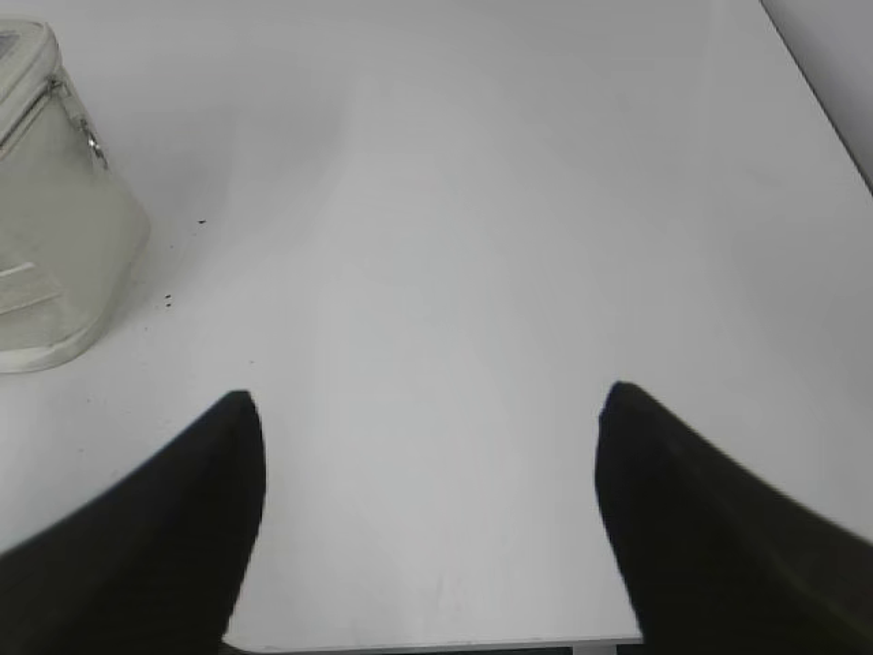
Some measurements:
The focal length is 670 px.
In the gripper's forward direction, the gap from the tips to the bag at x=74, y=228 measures 27 cm.
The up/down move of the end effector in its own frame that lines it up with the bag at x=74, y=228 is 4 cm down.
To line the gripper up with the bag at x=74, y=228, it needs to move 19 cm left.
